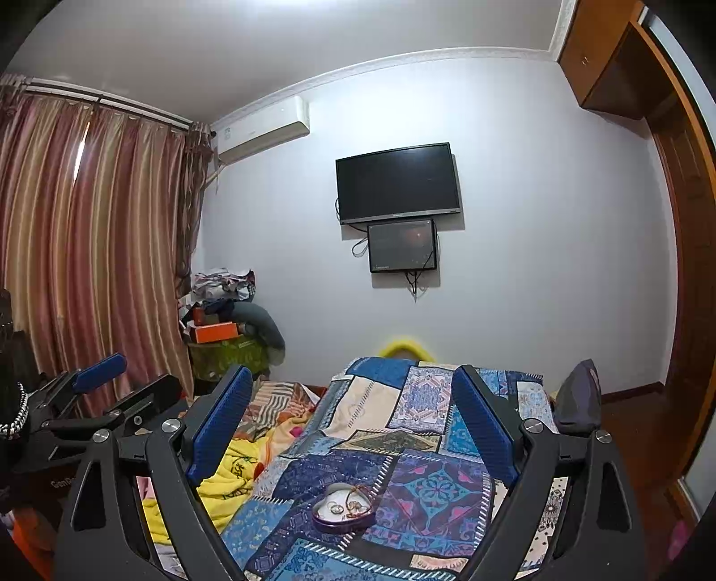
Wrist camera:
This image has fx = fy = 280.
Q: Does the spot at (x=379, y=467) appear deeper in the image than the spot at (x=367, y=216)?
A: no
Q: What is the distance between the camera and the spot at (x=543, y=259)? Measure in m.
A: The spot at (x=543, y=259) sits about 1.29 metres away.
Q: how far apart the spot at (x=367, y=216) and the spot at (x=543, y=259)
Measure in m.
A: Just about 1.08 metres.
Q: Compute the depth of the spot at (x=315, y=271) in camera coordinates. Measure in m.
A: That's 1.81 metres.
Q: What distance is the spot at (x=269, y=402) from the camera at? Measure in m.
A: Close to 1.18 metres.
Q: Check whether the distance from the camera to the spot at (x=526, y=330) exceeds 1 metre.
A: yes
Q: From where this photo was taken, how far away is the spot at (x=279, y=305)? Measure in m.
A: Roughly 1.93 metres from the viewpoint.
